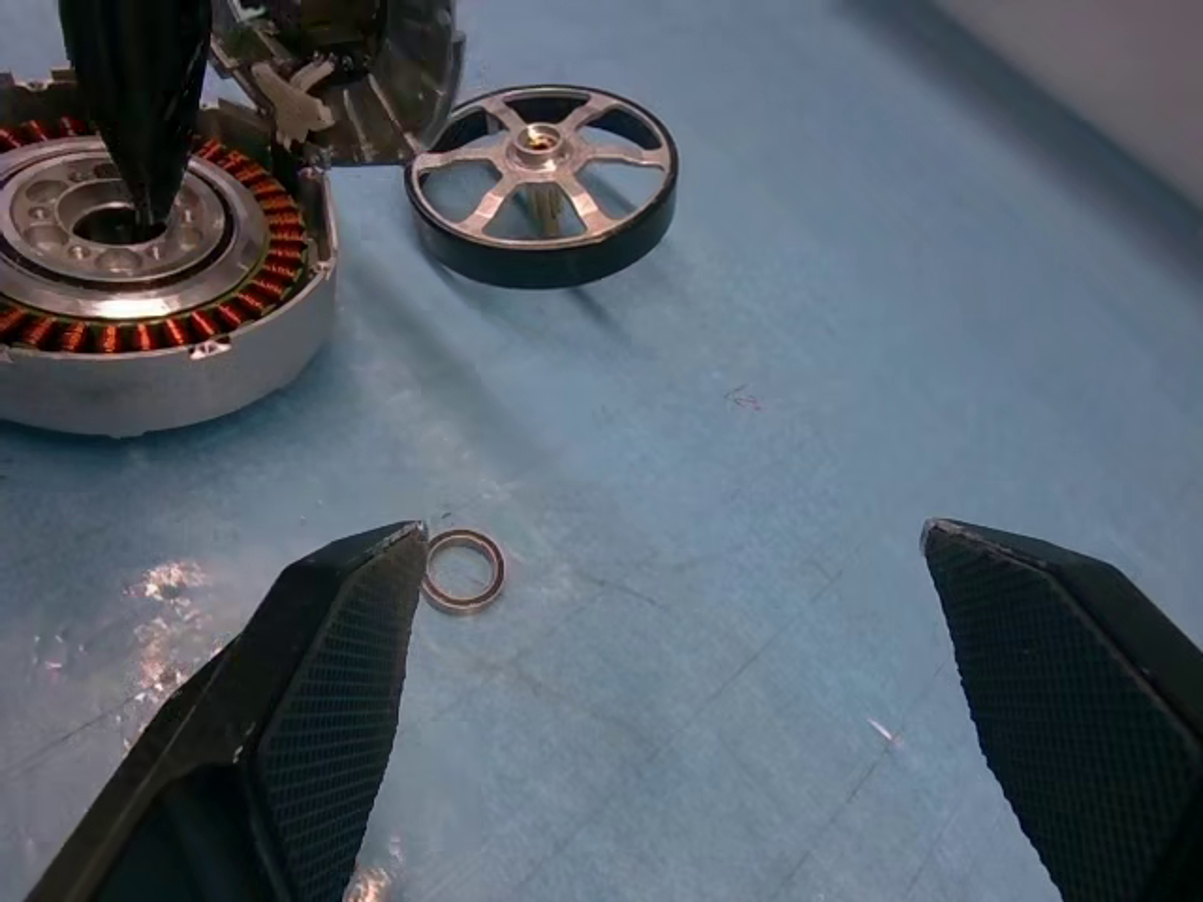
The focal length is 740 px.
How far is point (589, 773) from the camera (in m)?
0.160
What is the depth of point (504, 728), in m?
0.159
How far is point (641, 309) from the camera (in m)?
0.245
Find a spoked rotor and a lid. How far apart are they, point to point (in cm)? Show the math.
Spoked rotor: at (542, 179), depth ~ 22.3 cm
Lid: at (367, 76), depth ~ 16.6 cm
Gap in the image plane ~ 3.6 cm
Depth gap = 22.3 - 16.6 = 5.7 cm
Straight-line distance = sqrt(gap in the image plane**2 + depth gap**2) = sqrt(3.6**2 + 5.7**2) = 6.7 cm
